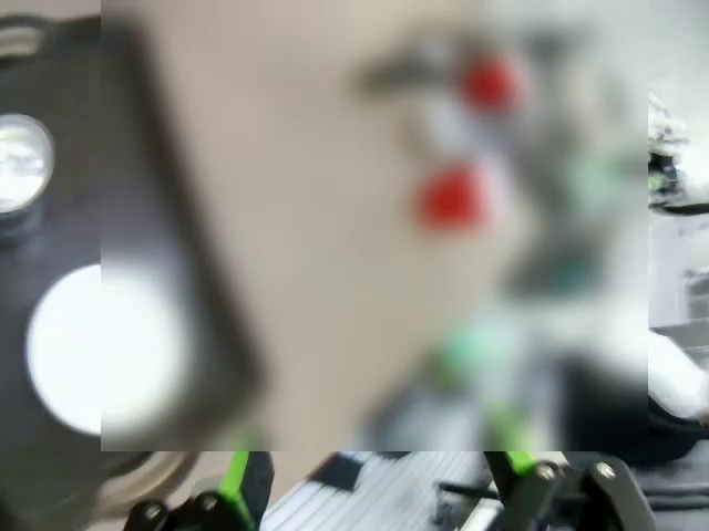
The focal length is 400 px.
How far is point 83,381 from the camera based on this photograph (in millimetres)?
212

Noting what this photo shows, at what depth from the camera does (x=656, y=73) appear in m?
3.057

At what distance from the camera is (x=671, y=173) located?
553 millimetres

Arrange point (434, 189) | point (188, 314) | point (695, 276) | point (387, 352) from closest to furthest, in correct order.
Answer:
point (188, 314) < point (387, 352) < point (434, 189) < point (695, 276)

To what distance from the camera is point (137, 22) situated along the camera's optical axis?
0.297m

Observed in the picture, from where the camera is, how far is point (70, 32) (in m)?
0.244

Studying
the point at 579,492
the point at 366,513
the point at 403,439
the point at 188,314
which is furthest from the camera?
the point at 403,439

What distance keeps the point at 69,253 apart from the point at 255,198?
0.618 feet

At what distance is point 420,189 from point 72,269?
47.1cm

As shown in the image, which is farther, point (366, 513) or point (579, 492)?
point (366, 513)

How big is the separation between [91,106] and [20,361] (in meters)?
0.215

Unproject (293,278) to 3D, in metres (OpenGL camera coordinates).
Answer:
(-0.063, -0.007, -0.411)

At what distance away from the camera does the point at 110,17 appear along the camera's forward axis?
27.1 centimetres

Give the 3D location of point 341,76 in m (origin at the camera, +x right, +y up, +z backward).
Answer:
(-0.016, 0.257, -0.488)

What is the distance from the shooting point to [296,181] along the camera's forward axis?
42.4 cm

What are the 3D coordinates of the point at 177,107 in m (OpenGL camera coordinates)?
(-0.165, 0.154, -0.330)

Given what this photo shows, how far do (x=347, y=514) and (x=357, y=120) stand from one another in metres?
0.631

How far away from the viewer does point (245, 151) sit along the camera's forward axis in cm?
38.1

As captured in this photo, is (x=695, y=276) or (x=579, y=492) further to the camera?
(x=695, y=276)

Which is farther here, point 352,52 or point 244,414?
point 352,52

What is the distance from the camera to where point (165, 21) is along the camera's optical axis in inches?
12.54

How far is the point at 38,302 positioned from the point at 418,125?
1.835 feet

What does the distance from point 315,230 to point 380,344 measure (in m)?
0.167
